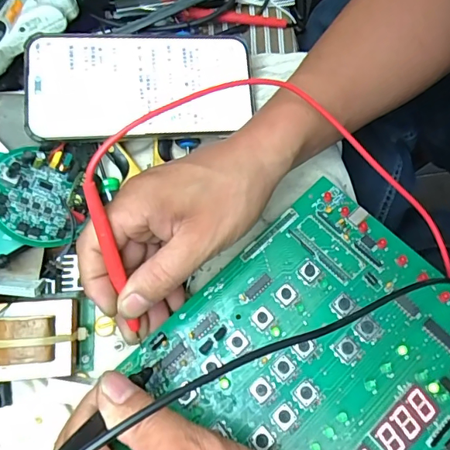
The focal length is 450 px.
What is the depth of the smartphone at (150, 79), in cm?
33.4
